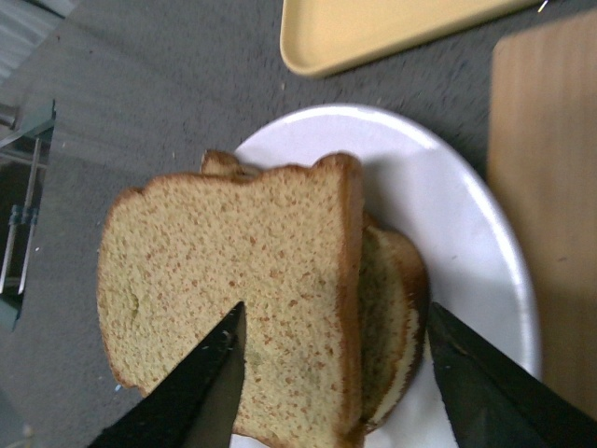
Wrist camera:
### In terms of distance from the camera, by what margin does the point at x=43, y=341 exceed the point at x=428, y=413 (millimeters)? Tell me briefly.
356 millimetres more distance.

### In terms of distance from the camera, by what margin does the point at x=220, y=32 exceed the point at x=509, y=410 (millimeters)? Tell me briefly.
229 millimetres more distance.

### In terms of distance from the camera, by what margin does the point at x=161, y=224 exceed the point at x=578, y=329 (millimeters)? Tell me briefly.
83 millimetres more distance.

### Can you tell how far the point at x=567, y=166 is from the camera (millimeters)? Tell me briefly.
About 115 millimetres from the camera.

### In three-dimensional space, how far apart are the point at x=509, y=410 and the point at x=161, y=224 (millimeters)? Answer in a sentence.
The distance is about 169 millimetres.

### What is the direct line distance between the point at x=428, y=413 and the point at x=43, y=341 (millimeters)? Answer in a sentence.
It comes to 532 millimetres.

